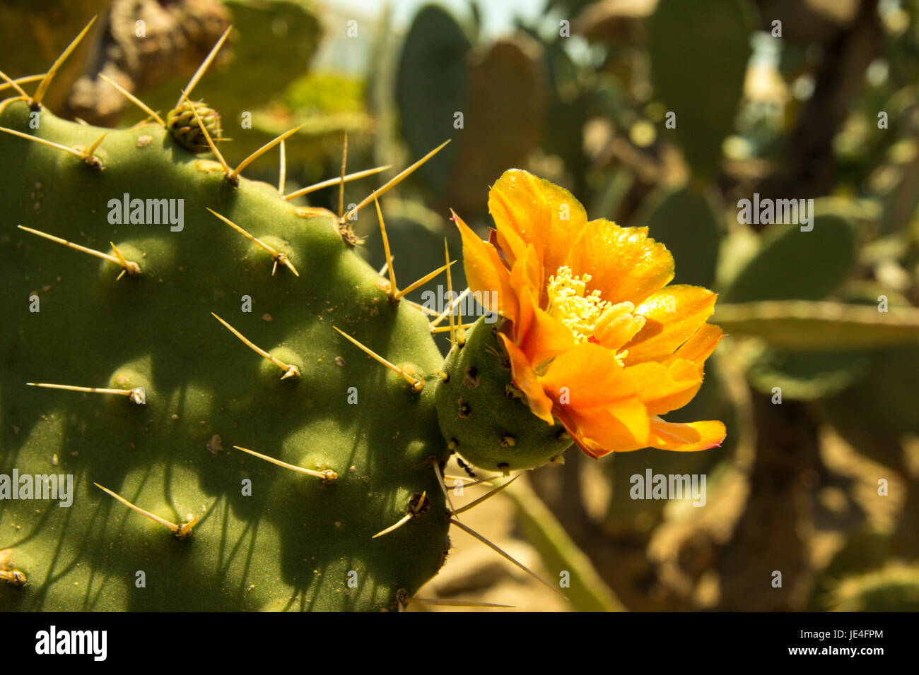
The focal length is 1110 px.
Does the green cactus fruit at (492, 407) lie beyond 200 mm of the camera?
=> yep
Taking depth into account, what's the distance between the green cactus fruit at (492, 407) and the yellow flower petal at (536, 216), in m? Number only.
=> 0.044
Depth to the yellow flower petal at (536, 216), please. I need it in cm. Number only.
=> 24.8
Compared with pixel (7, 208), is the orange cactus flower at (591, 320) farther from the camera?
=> nope
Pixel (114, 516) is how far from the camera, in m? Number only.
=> 0.273
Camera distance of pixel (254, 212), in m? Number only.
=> 0.278
